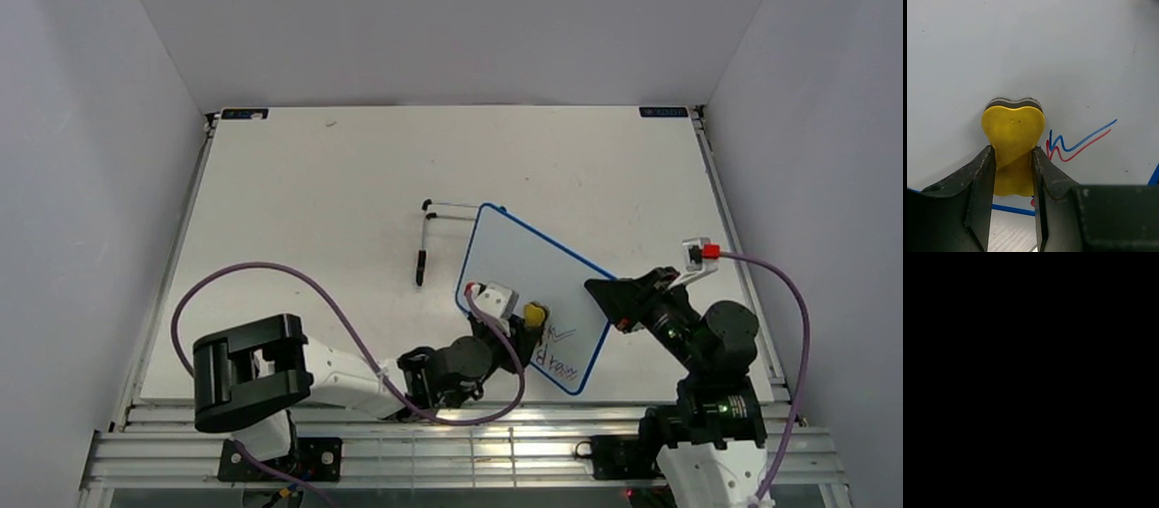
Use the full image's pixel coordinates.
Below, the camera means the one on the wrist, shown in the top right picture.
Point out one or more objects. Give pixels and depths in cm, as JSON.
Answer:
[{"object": "small yellow eraser", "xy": [1012, 140], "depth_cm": 13.1}]

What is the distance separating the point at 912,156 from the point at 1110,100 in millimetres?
151

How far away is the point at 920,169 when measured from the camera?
0.521ft

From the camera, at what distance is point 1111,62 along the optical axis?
0.13 metres

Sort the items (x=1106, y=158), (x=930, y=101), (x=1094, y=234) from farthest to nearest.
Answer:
(x=1106, y=158)
(x=930, y=101)
(x=1094, y=234)

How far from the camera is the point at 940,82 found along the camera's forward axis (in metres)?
0.13

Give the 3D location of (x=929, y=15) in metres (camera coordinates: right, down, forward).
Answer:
(-0.061, -0.066, 0.119)

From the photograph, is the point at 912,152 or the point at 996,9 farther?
the point at 912,152

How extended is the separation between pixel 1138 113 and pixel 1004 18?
0.11 metres

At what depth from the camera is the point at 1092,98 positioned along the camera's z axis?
0.458ft

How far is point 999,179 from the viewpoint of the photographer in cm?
8.6

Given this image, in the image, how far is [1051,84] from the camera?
0.441ft

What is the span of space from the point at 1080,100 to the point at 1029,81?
0.04 m

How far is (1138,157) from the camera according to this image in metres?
0.16

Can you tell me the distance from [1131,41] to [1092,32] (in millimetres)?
25

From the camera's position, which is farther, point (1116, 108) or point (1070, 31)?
point (1116, 108)

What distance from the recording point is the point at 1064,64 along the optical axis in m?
0.13

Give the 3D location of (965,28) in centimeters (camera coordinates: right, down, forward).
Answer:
(-4.1, -5.9, 12.2)
